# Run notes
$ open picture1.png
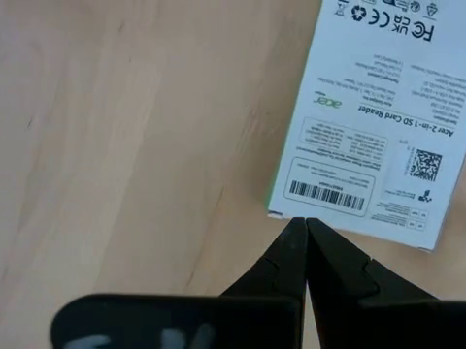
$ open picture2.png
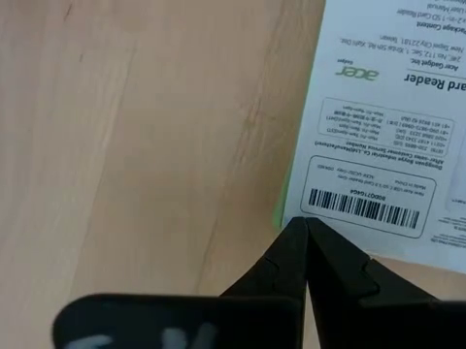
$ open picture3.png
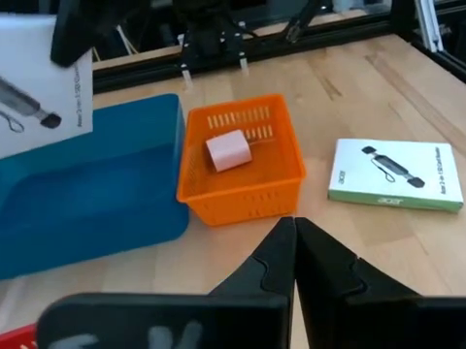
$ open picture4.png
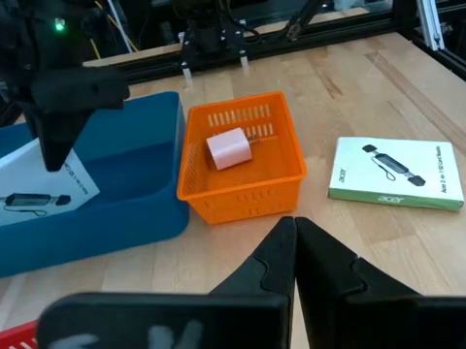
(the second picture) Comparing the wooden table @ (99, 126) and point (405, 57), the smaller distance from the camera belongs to point (405, 57).
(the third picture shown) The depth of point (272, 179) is 13.5 inches.
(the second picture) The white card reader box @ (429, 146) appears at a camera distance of 3.4 inches.
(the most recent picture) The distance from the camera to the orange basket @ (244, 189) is 10.6 inches.
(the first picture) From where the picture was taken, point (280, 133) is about 6.1 inches away.
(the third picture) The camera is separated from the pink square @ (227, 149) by 14.1 inches.
